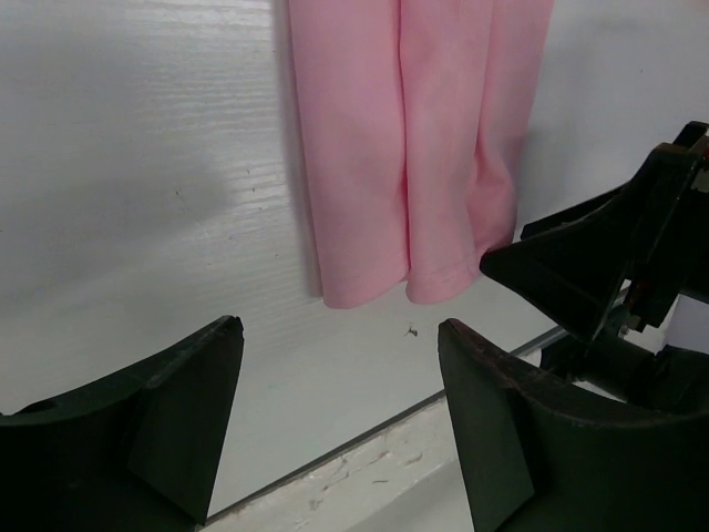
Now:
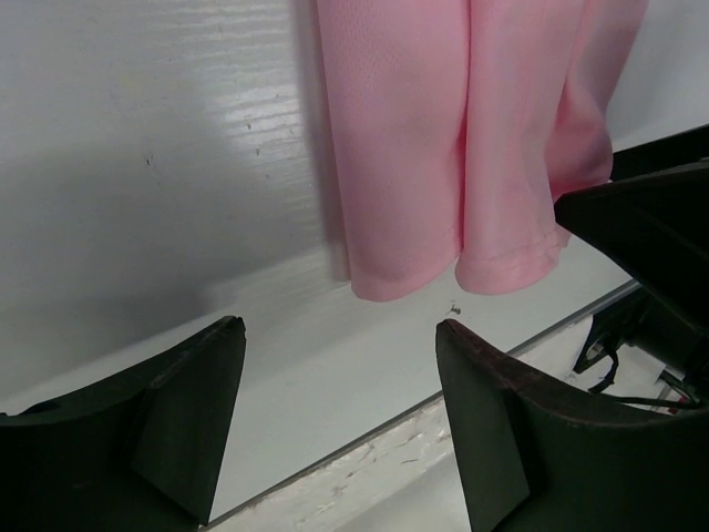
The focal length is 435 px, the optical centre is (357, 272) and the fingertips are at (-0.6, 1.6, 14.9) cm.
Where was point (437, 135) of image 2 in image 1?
[384, 181]
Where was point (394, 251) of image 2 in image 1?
[355, 265]
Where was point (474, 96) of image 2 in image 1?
[410, 155]
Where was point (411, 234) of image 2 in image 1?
[368, 253]
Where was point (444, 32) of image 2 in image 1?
[385, 112]
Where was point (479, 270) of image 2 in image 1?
[423, 283]
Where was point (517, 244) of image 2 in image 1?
[449, 261]
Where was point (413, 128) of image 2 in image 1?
[366, 173]
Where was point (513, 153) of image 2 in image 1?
[442, 195]
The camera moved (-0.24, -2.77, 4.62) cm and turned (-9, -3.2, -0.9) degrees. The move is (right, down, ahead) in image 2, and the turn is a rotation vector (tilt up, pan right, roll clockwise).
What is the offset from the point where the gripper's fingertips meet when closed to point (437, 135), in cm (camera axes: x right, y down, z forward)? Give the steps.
In image 1: (384, 181)
Lens distortion: small
Corrected for the turn = (384, 181) rotated by (9, 3.2, 0.9) degrees = (412, 107)
Disparity in y = 107 - 135 = -28 px
Pixels from centre = 107 - 272 = -165 px
Depth = (focal length × move down - pixels from centre × move ahead) / disparity = (435 × (-2.77) - (-165) × 4.62) / (-28) = (-1204.95 - (-762.3)) / (-28) = -442.65 / (-28) = 15.8 cm
Right of the camera = (x - centre x) × depth / focal length = (437 - 357) × 15.8 / 435 = 2.9 cm
Down from the camera = (y - centre y) × depth / focal length = (135 - 272) × 15.8 / 435 = -5.0 cm
Offset = (right, down, depth) - fingertips = (2.9, -5.0, 15.8) - (-0.6, 1.6, 14.9) = (3.5, -6.6, 0.9) cm
Between the fingers? no
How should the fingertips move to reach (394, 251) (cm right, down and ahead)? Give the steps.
In image 1: (355, 265)
Lens distortion: small
Corrected for the turn = (355, 265) rotated by (9, 3.2, 0.9) degrees = (380, 196)
Disparity in y = 196 - 251 = -55 px
Pixels from centre = 196 - 272 = -76 px
Depth = (focal length × move down - pixels from centre × move ahead) / disparity = (435 × (-2.77) - (-76) × 4.62) / (-55) = (-1204.95 - (-351.12)) / (-55) = -853.83 / (-55) = 15.5 cm
Right of the camera = (x - centre x) × depth / focal length = (394 - 357) × 15.5 / 435 = 1.3 cm
Down from the camera = (y - centre y) × depth / focal length = (251 - 272) × 15.5 / 435 = -0.7 cm
Offset = (right, down, depth) - fingertips = (1.3, -0.7, 15.5) - (-0.6, 1.6, 14.9) = (1.9, -2.3, 0.6) cm
Between the fingers? no
